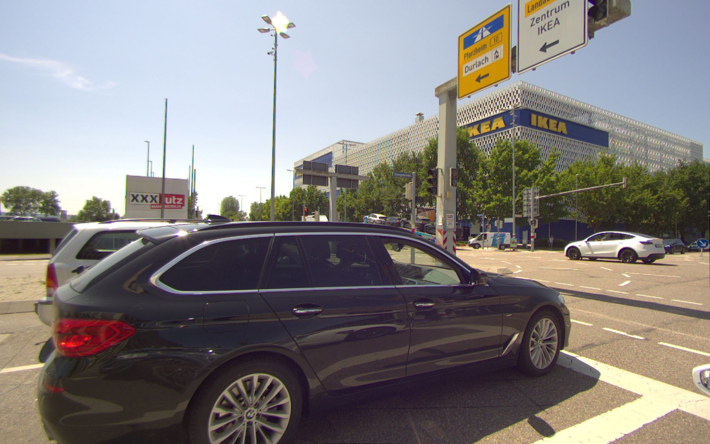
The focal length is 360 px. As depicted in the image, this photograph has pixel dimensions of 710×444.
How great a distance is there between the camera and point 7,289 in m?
6.90

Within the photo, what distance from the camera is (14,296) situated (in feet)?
20.0

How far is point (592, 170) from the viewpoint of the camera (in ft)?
166

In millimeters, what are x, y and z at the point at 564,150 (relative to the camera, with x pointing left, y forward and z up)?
(-42713, 75047, 14650)

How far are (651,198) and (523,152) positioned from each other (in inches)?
726

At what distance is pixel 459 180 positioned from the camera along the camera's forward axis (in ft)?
193

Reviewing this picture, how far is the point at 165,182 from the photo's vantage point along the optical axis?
33.5 meters

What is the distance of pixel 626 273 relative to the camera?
40.2 ft

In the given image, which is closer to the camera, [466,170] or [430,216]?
[430,216]

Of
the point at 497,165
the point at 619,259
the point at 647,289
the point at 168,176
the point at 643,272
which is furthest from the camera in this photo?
the point at 497,165

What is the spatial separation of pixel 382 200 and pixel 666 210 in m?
46.2

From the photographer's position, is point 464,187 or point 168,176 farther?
point 464,187

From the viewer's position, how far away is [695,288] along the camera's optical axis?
9.20 meters

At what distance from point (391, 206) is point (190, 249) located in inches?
2760

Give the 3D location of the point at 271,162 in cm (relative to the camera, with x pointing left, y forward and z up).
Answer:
(548, 2320, 378)

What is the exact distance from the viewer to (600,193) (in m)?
50.0

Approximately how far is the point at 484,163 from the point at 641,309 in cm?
5211

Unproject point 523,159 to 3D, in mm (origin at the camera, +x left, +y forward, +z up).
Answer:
(-24050, 52883, 9075)

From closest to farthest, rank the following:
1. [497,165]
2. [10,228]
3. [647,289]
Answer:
[647,289] → [10,228] → [497,165]

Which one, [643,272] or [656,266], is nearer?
[643,272]

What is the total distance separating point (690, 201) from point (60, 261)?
8940cm

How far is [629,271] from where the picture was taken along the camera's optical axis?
1294 centimetres

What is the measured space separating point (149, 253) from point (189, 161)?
4680cm
